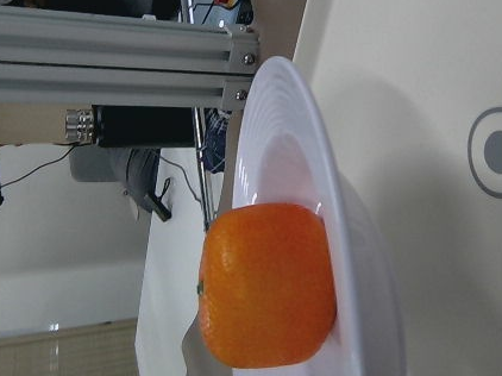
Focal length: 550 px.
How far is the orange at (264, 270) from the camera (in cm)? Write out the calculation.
Physical size ≈ 6.0 cm
Edges: (261, 205), (270, 365)
Size in pixels = √((270 - 261)² + (365 - 205)²) = 160 px
Distance = focal length · physical size / size in pixels = 550 · 6.0 / 160 = 20.6 cm
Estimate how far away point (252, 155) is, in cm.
30.5
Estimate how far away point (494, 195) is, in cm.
21.6
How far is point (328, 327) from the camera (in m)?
0.21
